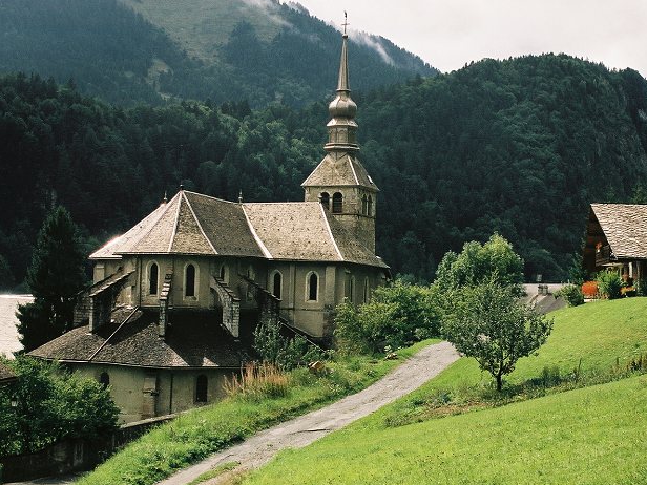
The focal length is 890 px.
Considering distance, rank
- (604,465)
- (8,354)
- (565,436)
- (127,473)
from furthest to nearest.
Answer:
(8,354) → (127,473) → (565,436) → (604,465)

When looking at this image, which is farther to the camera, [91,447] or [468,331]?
[91,447]

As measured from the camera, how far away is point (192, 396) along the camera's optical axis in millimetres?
48306

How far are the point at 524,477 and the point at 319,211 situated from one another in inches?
1787

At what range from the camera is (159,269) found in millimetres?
53461

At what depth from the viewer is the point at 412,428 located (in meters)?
29.1

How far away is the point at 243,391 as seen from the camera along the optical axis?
41370mm

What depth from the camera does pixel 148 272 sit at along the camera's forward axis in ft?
176

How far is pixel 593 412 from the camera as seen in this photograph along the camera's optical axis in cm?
2302

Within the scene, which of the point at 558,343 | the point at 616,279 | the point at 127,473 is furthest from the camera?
the point at 616,279

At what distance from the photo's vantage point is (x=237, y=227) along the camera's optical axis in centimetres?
6028

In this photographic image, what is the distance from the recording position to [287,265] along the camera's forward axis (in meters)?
60.6

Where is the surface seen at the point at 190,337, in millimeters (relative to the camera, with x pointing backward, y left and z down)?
(-50864, 7526, 5382)

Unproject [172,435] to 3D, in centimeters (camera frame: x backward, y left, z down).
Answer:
(-3525, 591, 755)

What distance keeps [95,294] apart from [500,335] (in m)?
26.8

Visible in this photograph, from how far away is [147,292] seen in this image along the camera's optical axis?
53.4 meters

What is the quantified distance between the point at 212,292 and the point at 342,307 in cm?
853

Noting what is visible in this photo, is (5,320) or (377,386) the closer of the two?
(377,386)

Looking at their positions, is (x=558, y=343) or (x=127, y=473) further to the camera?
(x=558, y=343)

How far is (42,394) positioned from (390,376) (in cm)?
1720

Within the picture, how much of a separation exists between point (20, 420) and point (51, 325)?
22.5 metres

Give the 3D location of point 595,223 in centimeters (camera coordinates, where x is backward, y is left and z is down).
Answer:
(-5094, -1551, -111)

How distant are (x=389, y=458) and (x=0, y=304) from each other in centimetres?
5273
